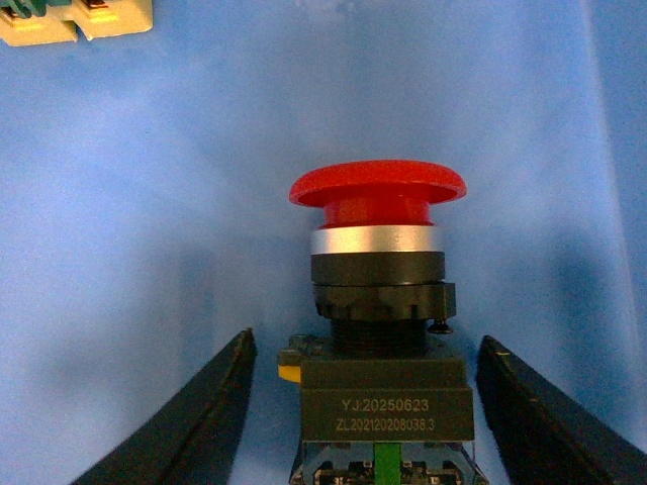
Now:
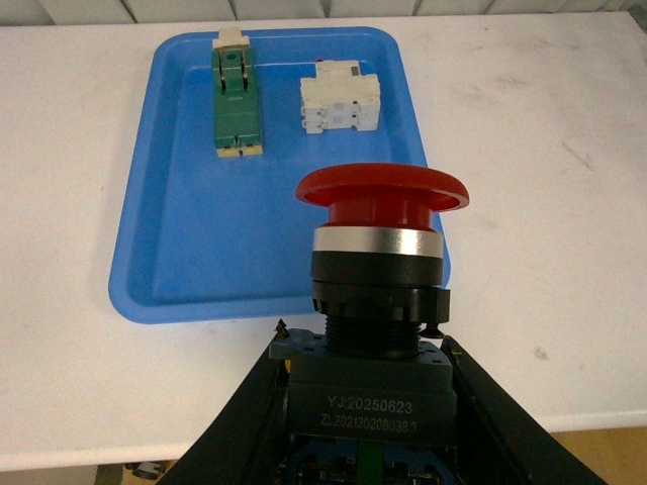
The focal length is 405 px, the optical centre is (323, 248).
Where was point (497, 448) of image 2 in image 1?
on the gripper
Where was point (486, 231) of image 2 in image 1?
out of view
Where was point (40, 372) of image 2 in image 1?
out of view
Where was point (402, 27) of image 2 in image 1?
out of view
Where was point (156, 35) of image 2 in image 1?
out of view
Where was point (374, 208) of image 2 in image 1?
moved
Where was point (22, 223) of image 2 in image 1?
out of view
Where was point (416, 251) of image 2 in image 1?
moved
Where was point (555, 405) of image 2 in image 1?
out of view
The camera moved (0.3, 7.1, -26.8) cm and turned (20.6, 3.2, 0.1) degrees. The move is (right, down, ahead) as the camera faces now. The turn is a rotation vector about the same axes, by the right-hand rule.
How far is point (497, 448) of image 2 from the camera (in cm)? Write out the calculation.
Same point in image 1: it moves with the camera, so can't triangulate
Depth by eye ≈ 6.6 cm
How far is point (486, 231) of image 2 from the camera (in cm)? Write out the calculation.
Same point in image 1: out of view, so can't triangulate
Depth by eye ≈ 36.1 cm
